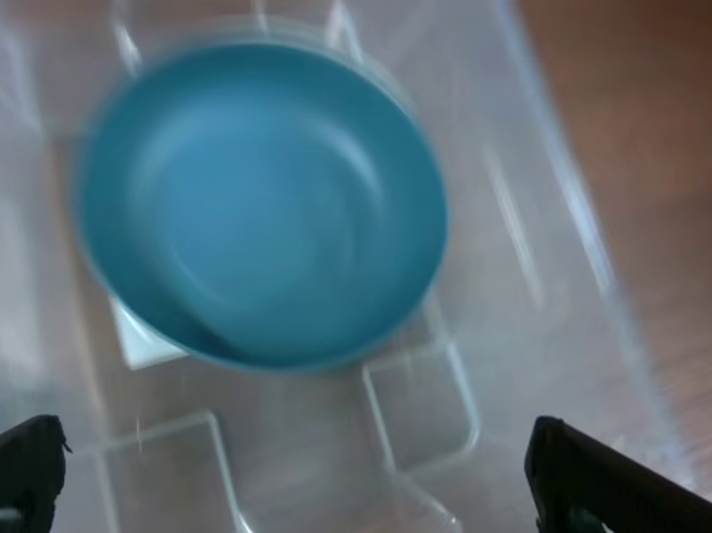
the large blue bowl physical width:
8.1 inches
the large blue bowl at (x=259, y=200) → the container at (x=373, y=447) length:
6.9 inches
